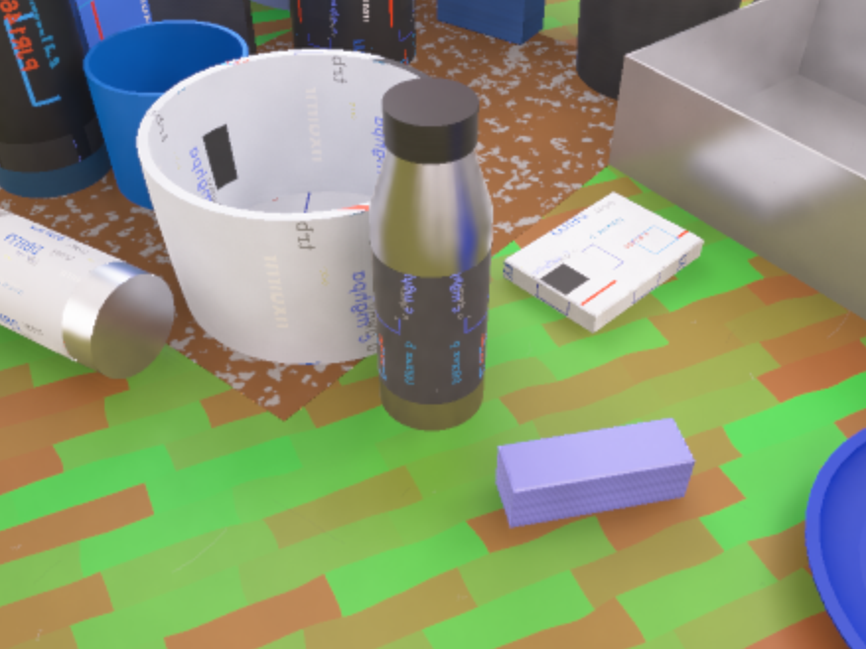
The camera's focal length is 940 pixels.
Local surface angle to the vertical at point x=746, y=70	0°
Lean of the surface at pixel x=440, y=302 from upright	0°
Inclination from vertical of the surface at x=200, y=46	0°
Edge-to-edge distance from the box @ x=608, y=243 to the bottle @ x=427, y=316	2 inches
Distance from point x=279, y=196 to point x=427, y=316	7 inches
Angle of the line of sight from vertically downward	48°
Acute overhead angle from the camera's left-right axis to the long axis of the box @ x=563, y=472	12°
